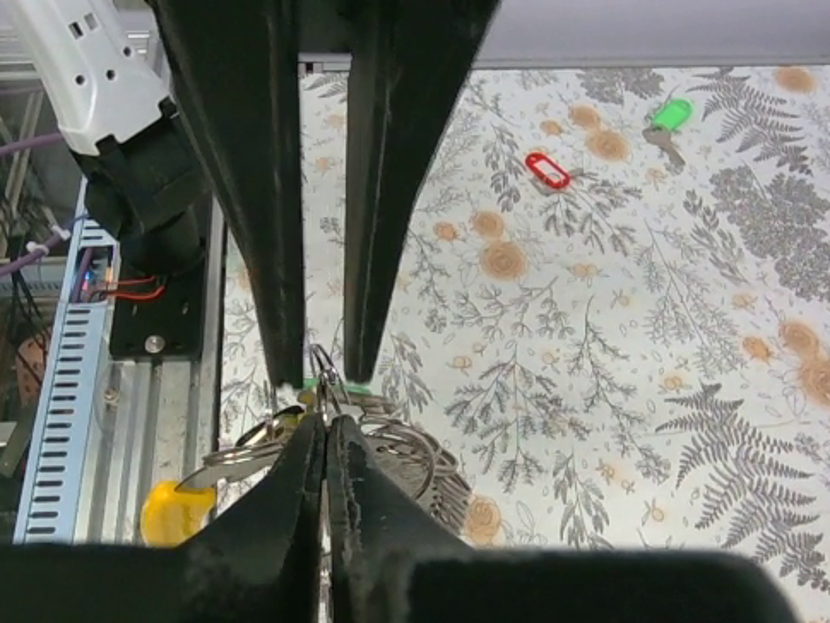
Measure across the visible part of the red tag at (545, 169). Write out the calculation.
Real size ≈ 4.7 cm
Endpoints: (527, 154), (565, 186)
Size in pixels = √((565 - 527)² + (186 - 154)²) = 50 px
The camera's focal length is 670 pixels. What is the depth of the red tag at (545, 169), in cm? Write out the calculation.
Depth = focal length · real size / size in pixels = 670 · 4.7 / 50 = 63.0 cm
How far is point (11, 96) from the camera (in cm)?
68.9
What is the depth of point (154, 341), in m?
0.511
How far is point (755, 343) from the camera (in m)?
0.527
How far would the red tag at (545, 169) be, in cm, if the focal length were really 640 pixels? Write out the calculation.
Depth = focal length · real size / size in pixels = 640 · 4.7 / 50 = 60.2 cm
